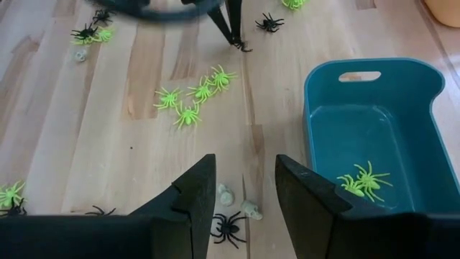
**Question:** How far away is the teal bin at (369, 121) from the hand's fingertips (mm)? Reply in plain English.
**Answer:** The gap from the gripper tips to the teal bin at (369, 121) is around 165 mm.

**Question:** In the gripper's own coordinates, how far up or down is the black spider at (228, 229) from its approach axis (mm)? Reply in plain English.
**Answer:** The up/down move of the end effector in its own frame that lines it up with the black spider at (228, 229) is 93 mm down.

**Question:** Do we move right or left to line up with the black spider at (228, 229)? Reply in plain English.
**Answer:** For alignment with the black spider at (228, 229), the direction of travel is left.

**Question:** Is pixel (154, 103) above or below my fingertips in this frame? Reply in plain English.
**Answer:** Pixel (154, 103) appears above the fingertips in the frame.

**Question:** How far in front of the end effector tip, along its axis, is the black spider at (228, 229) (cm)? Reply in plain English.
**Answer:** The forward offset of the black spider at (228, 229) from the gripper's fingertips along the tool axis is 5.8 cm.

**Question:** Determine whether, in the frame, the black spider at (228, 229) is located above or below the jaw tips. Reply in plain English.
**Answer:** The black spider at (228, 229) appears below the jaw tips in the frame.

